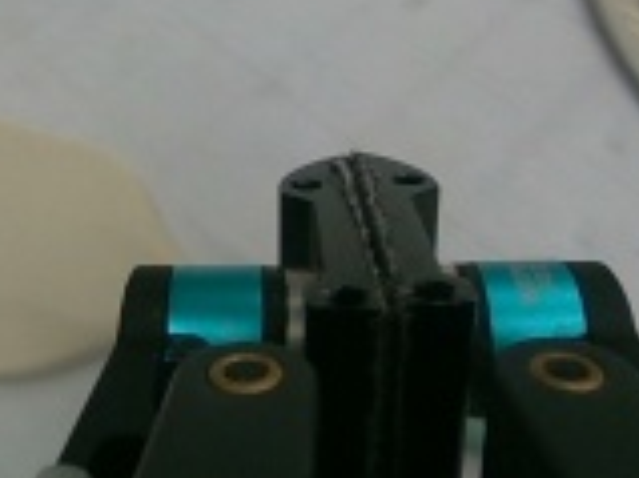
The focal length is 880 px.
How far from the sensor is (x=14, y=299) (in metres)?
0.126

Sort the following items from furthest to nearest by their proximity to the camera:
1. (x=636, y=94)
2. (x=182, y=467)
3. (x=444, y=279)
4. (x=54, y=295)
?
(x=636, y=94)
(x=54, y=295)
(x=444, y=279)
(x=182, y=467)

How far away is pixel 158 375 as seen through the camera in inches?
3.10

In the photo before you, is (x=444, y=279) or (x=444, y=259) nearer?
(x=444, y=279)

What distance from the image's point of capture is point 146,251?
0.131 m

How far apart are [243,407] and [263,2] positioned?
106 mm

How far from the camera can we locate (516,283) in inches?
3.30

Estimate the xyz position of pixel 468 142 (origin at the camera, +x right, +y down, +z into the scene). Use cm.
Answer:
(2.4, -1.6, 14.2)

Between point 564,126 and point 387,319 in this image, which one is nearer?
point 387,319

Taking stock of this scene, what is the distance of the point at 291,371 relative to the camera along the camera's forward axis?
0.229 ft

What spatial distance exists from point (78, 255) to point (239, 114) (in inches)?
1.39

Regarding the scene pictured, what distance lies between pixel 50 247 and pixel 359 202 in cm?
5.9

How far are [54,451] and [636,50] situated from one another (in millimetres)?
112

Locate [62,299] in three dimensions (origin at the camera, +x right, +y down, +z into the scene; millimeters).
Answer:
(-38, 9, 126)

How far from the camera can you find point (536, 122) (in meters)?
0.145

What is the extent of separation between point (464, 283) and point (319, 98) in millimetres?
73

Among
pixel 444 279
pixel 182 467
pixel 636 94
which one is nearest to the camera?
pixel 182 467

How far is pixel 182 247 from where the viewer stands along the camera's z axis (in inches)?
5.17

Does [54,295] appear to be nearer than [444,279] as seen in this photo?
No

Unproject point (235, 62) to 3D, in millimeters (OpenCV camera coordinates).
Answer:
(-15, -30, 149)

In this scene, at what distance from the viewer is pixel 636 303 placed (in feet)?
0.424

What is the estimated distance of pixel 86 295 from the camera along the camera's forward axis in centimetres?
12.7

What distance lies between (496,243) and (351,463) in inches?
2.47
